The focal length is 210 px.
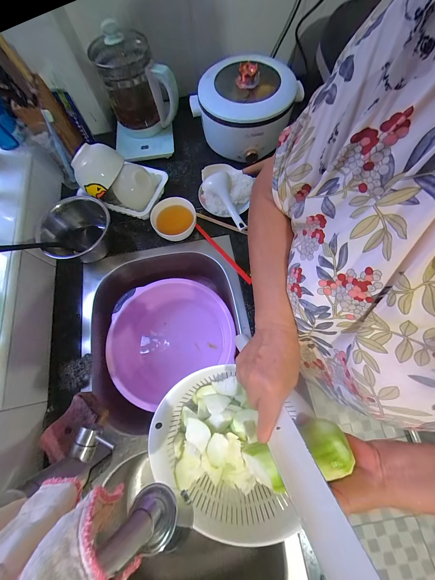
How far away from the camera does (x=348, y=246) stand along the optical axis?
0.211 m

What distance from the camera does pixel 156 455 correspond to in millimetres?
355

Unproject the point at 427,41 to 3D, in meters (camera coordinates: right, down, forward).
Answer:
(0.130, -0.154, 0.132)

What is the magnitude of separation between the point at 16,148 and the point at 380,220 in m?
0.829

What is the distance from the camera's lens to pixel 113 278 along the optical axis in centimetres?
57.3

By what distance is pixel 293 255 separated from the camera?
0.283m

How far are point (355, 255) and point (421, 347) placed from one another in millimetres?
106

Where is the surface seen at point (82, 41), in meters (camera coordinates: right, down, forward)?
(-0.385, -0.710, 0.610)

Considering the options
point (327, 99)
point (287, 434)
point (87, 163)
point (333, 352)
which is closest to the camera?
point (327, 99)

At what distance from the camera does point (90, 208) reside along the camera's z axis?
0.561m

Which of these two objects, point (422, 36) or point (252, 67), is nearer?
point (422, 36)

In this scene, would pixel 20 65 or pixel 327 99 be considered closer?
pixel 327 99

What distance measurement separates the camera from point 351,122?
18.1cm

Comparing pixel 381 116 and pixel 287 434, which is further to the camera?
pixel 287 434

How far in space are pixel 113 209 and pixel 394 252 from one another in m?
0.617

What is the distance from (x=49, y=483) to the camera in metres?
0.206

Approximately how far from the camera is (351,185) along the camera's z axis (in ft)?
0.653

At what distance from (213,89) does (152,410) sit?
0.843 metres

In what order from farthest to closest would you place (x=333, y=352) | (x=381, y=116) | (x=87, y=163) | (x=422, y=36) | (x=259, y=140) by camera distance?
1. (x=259, y=140)
2. (x=87, y=163)
3. (x=333, y=352)
4. (x=381, y=116)
5. (x=422, y=36)

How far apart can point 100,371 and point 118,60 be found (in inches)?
28.97

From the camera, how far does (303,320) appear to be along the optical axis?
27.5 centimetres

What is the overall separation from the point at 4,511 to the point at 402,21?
509mm

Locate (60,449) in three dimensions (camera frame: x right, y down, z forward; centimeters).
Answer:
(-30.4, 30.9, 41.2)
